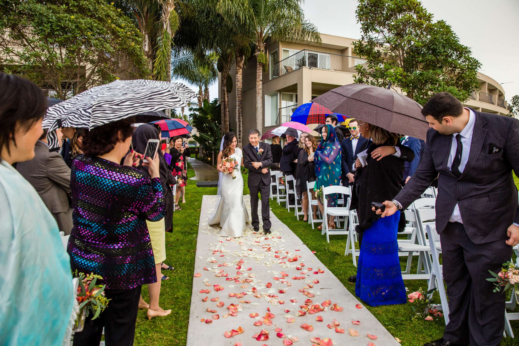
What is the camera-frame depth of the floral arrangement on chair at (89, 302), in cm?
202.0
